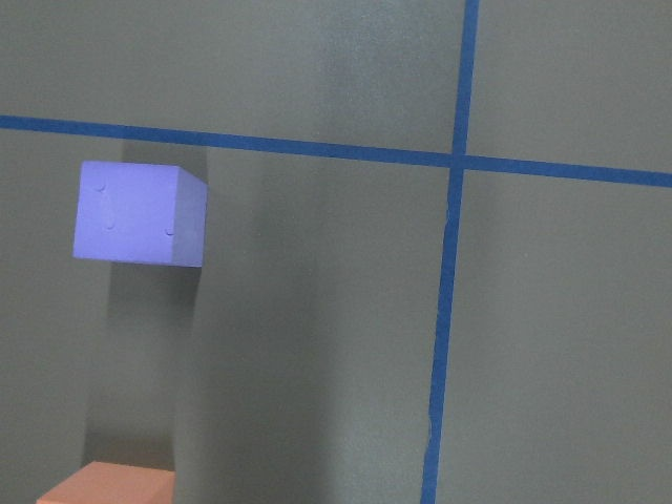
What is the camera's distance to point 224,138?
0.36 meters

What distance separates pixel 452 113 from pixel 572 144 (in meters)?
0.09

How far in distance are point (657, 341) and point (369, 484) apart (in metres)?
0.23

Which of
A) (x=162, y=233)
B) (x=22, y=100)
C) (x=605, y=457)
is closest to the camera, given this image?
(x=162, y=233)

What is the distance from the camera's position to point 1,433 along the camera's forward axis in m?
0.35

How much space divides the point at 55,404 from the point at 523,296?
1.135 feet

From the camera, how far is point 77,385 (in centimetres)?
35.0

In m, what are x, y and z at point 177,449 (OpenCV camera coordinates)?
(-0.113, 0.143, 0.345)

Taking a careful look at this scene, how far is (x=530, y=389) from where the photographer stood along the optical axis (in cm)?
34.0

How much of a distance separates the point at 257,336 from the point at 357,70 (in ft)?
0.68

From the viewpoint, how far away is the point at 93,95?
1.194 feet

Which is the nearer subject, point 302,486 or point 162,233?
point 162,233

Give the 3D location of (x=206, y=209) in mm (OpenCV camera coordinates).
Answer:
(-95, -30, 355)

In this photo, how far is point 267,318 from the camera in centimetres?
34.9

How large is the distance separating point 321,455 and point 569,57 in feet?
1.11

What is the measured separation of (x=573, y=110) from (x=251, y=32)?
245mm

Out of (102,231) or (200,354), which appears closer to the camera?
(102,231)

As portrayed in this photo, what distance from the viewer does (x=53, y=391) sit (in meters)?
0.35

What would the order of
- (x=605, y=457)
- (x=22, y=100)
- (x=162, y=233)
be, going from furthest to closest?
(x=22, y=100), (x=605, y=457), (x=162, y=233)

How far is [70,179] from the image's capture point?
360 mm

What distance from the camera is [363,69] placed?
14.11 inches

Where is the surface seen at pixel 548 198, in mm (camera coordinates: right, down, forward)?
(153, -37, 348)
